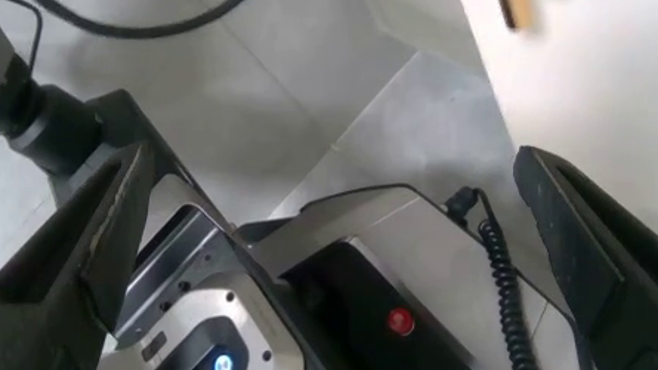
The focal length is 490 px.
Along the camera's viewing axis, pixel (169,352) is 0.39 m out.
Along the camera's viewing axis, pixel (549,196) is 0.11 m out.
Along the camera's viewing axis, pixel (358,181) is 0.96 m out.
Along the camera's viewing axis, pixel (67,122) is 0.49 m out.
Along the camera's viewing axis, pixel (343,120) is 1.00 m out.
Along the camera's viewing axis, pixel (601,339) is 0.09 m out.
